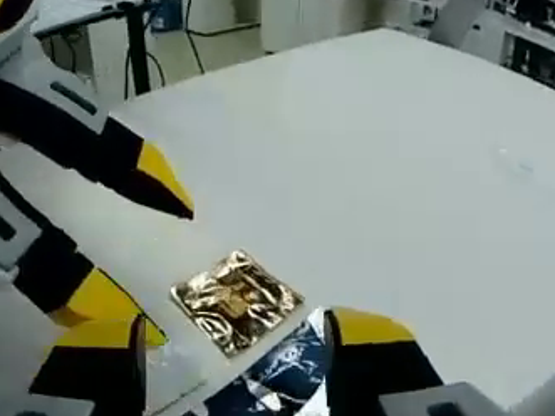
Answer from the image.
Q: How far do you reckon the spot at pixel (x=319, y=218) is from the white table at (x=458, y=192)? Round it. Say it as you would aloud.
A: sixteen centimetres
Q: Say whether the spot at pixel (x=17, y=39) sits closer to the lens than the spot at pixel (x=537, y=178) does. Return a boolean.
A: true
Q: How distant is the spot at pixel (x=205, y=183) from the spot at pixel (x=285, y=302)? Round it. Say it as you would aloud.
A: fifteen centimetres
Q: What's the camera's distance to the white table at (x=458, y=192)? Round it. Say it as you would aloud.
A: thirty-four centimetres
Q: Roughly how far is the spot at pixel (x=537, y=178) from the spot at pixel (x=208, y=9) in the actual scene? Round it. Say it as you would aloud.
A: three hundred fifty-two centimetres
